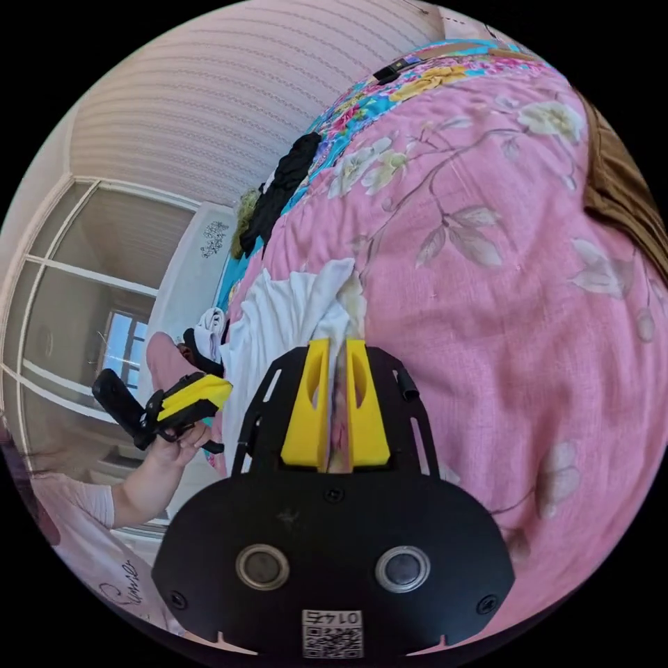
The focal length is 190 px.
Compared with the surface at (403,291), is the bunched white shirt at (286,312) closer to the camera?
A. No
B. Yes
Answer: A
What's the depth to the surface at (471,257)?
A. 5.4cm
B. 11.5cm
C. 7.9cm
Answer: B
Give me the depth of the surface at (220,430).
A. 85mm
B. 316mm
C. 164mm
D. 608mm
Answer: D
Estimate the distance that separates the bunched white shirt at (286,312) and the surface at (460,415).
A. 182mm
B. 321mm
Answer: B
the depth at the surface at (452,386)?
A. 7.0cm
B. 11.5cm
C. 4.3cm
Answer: B
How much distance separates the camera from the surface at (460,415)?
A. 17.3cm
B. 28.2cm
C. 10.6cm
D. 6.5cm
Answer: C
